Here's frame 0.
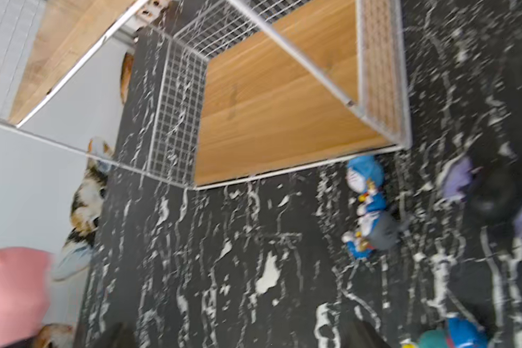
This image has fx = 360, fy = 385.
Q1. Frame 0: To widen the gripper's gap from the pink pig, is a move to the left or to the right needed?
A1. right

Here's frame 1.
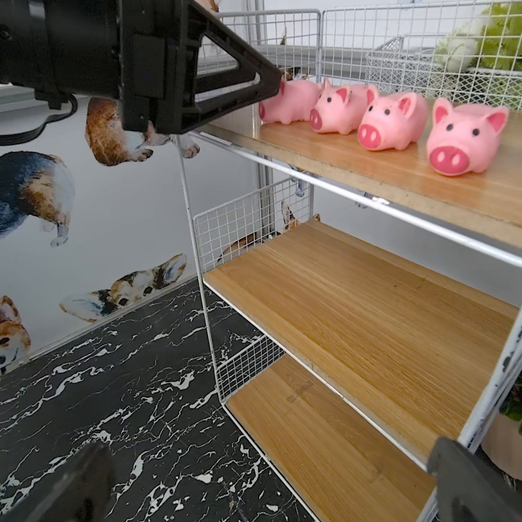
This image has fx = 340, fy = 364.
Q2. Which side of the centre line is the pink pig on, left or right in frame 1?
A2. right

